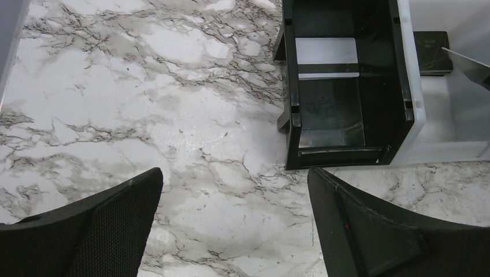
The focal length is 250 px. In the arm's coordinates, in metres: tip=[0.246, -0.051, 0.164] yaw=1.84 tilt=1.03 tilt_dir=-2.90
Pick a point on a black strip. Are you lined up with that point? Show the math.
Black strip: at (327, 67)
Where the gripper would land if lowered vertically: (234, 177)
Error right in the image ≈ 0.117 m
Error up in the image ≈ 0.138 m
Image right, in the arm's axes = (cos(yaw), sin(yaw)) = (cos(1.84), sin(1.84)) = (-0.266, 0.964)
Image up, in the arm's axes = (-sin(yaw), cos(yaw)) = (-0.964, -0.266)
Move = error right × image right + error up × image up = 0.117 × (-0.266, 0.964) + 0.138 × (-0.964, -0.266) = (-0.164, 0.076) m
Goal = tip + move = (0.246, -0.051) + (-0.164, 0.076) = (0.082, 0.025) m
Length of the move = √((-0.164)² + 0.076²) = 0.181 m
Lined up (within 0.02 m)? 0.181 ≥ 0.02, so no
